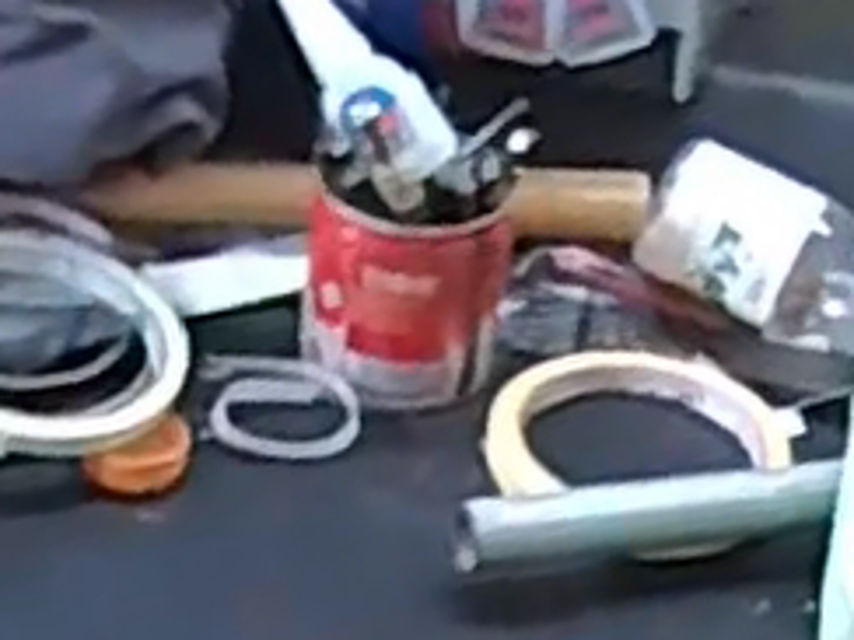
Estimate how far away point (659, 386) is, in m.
0.687
